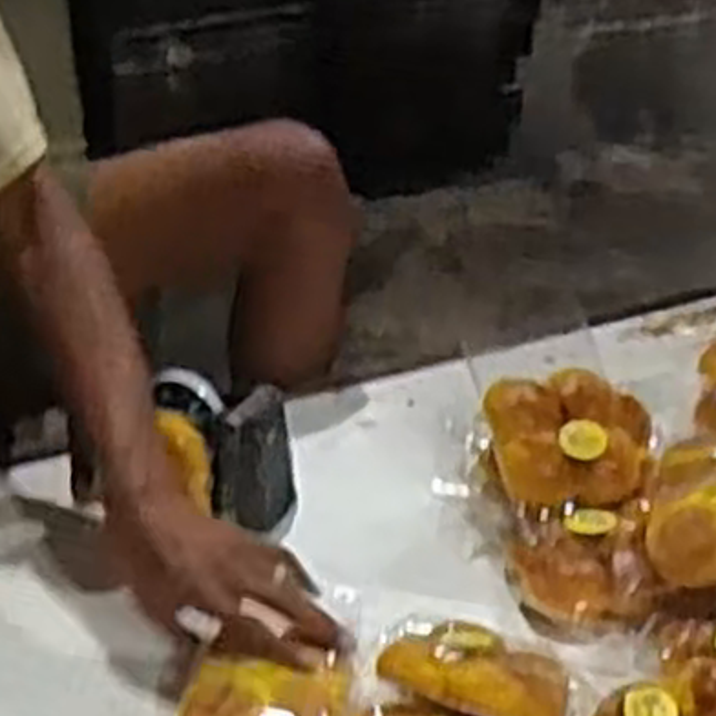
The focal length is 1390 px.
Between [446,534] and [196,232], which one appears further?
[196,232]

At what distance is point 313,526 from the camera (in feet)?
3.711

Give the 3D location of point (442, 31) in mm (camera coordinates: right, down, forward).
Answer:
(140, -548, 2428)

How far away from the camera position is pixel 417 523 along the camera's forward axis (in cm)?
112.3

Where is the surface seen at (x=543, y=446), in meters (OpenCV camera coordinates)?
(0.139, 0.068, 1.059)

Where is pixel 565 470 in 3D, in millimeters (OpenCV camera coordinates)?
(158, 87, 1076)

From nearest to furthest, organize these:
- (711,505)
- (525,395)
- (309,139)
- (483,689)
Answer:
(483,689) → (711,505) → (525,395) → (309,139)

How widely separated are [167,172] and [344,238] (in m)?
0.168

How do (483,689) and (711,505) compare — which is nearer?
(483,689)

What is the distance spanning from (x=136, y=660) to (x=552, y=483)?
34.4cm

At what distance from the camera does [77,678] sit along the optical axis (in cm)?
95.8

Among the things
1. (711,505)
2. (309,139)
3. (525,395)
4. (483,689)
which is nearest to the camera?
(483,689)

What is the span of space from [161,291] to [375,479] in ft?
1.130

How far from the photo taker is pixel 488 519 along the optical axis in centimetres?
110.4

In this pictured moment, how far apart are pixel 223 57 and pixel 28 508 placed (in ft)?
4.153

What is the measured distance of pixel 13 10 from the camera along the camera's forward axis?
79.93 inches

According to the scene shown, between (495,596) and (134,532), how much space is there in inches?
10.80

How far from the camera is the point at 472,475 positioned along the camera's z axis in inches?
44.63

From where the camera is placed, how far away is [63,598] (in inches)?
40.87

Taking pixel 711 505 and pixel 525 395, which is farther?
pixel 525 395

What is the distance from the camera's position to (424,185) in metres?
2.476

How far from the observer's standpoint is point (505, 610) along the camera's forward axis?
1021 mm

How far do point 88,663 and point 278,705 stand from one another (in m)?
0.167
